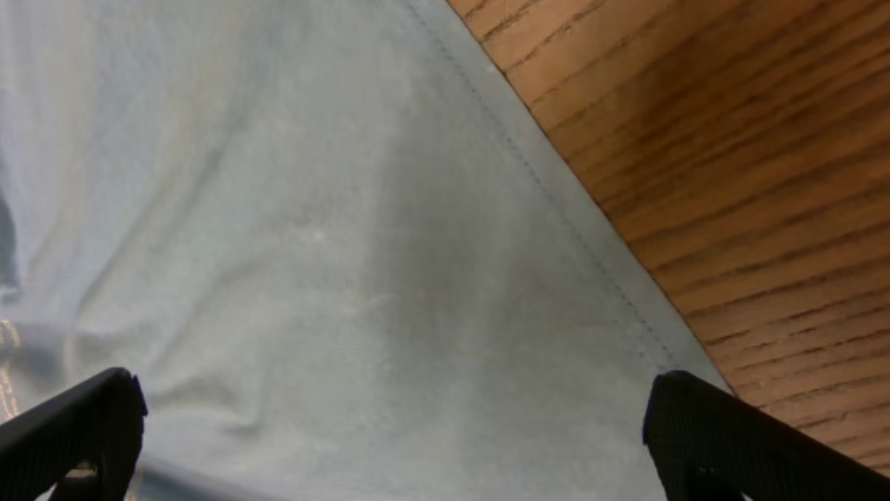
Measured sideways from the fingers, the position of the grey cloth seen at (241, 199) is 6 centimeters to the left.
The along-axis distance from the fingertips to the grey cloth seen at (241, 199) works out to 11 centimeters.
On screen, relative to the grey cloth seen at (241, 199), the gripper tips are lower.
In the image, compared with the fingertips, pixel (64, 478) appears lower.
